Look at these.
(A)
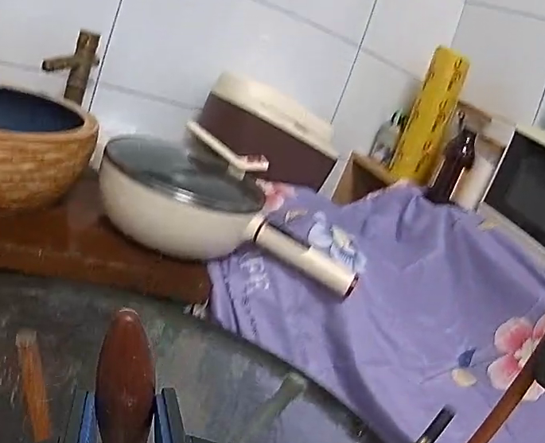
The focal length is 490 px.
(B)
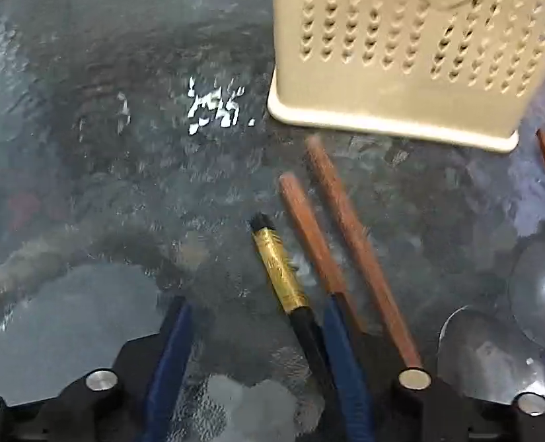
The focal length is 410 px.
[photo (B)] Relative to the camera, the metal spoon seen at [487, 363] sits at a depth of 123 millimetres.
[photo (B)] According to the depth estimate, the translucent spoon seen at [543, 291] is 142 millimetres from the camera.
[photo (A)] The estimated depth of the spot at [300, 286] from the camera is 801 millimetres.
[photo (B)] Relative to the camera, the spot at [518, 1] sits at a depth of 121 millimetres.
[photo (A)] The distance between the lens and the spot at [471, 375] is 781 millimetres.
